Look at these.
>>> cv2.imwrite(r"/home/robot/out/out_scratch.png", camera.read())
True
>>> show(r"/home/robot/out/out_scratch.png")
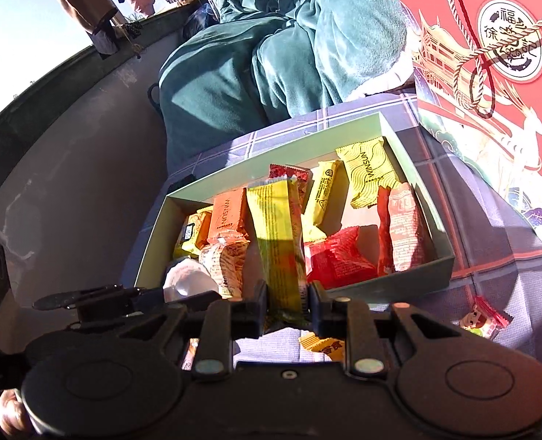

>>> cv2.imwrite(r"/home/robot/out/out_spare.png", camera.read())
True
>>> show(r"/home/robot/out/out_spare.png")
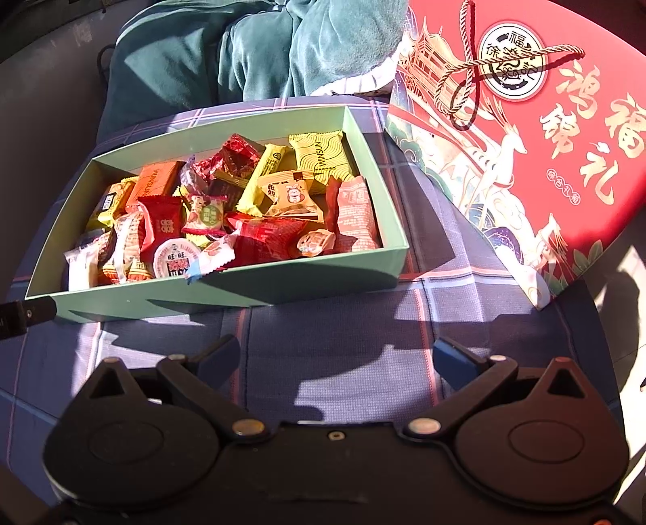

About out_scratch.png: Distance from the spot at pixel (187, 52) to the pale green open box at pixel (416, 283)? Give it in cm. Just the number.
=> 79.6
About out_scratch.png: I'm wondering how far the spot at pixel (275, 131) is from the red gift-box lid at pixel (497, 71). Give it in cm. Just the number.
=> 42.7
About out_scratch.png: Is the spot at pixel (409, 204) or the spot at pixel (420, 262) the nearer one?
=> spot at pixel (420, 262)
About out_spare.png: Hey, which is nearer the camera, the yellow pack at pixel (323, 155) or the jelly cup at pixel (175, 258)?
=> jelly cup
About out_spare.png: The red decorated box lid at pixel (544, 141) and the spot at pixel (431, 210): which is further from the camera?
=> spot at pixel (431, 210)
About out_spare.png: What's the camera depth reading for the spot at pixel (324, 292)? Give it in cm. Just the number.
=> 24.9
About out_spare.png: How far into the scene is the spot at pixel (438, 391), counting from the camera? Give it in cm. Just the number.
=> 21.0
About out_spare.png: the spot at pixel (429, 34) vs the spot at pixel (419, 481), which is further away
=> spot at pixel (429, 34)
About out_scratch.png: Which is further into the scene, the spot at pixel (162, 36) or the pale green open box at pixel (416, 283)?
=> spot at pixel (162, 36)
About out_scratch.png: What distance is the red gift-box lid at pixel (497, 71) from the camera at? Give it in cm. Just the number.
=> 15.2
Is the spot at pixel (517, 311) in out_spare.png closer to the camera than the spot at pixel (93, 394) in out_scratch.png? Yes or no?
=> no
